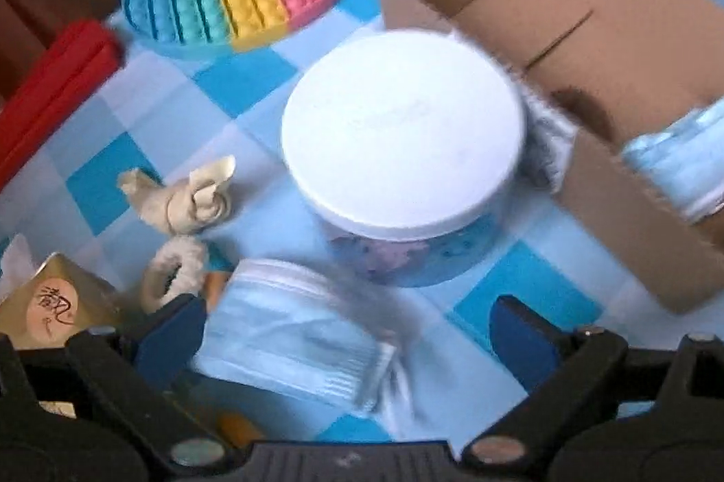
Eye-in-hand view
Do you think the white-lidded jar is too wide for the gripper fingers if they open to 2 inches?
Yep
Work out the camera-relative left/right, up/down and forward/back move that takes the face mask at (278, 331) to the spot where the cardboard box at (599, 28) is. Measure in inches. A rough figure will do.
Right 7 inches, up 6 inches and forward 4 inches
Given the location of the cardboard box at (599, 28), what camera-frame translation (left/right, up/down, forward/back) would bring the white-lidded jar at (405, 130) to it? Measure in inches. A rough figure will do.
Right 5 inches, up 3 inches and forward 4 inches
